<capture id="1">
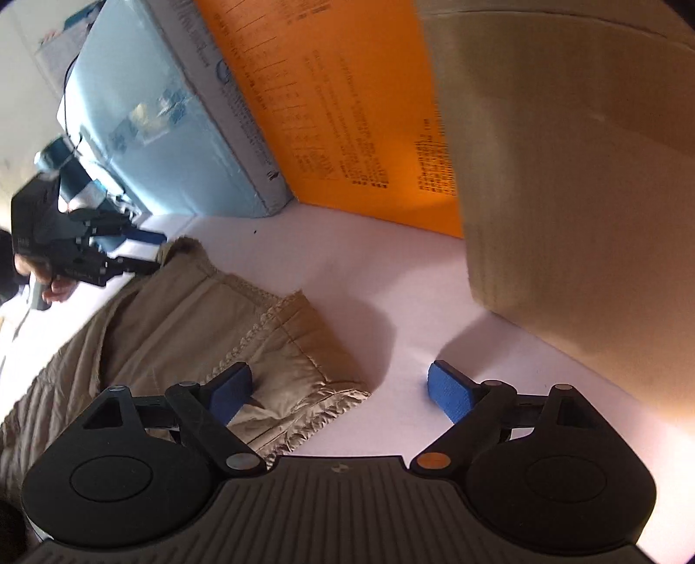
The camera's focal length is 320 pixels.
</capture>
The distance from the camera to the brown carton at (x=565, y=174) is 7.4 cm.
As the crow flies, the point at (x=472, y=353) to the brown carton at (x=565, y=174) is 11.1 cm.
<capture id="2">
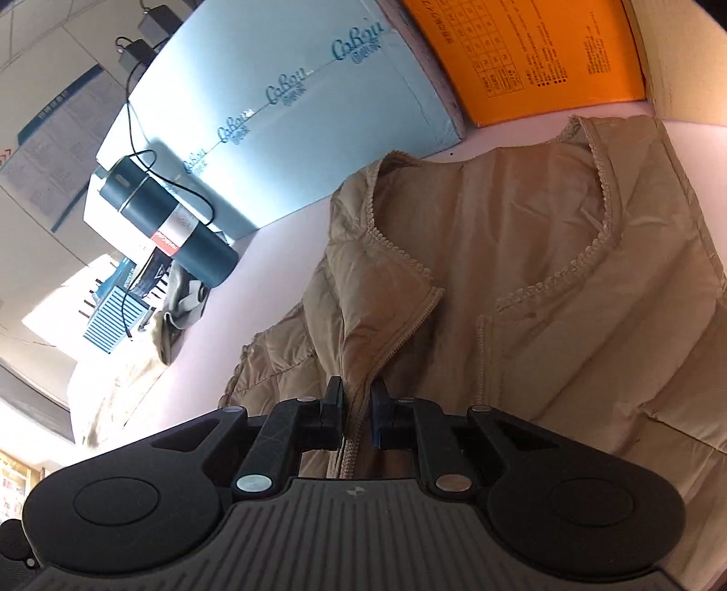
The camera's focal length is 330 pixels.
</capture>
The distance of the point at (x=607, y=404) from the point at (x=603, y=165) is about 14.6 cm.
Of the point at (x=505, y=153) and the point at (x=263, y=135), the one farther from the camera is the point at (x=263, y=135).
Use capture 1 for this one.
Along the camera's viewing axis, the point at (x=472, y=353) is 16.1 cm out.
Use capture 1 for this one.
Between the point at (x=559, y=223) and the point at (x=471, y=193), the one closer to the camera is the point at (x=559, y=223).
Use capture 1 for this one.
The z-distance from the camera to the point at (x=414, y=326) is 18.5 cm.
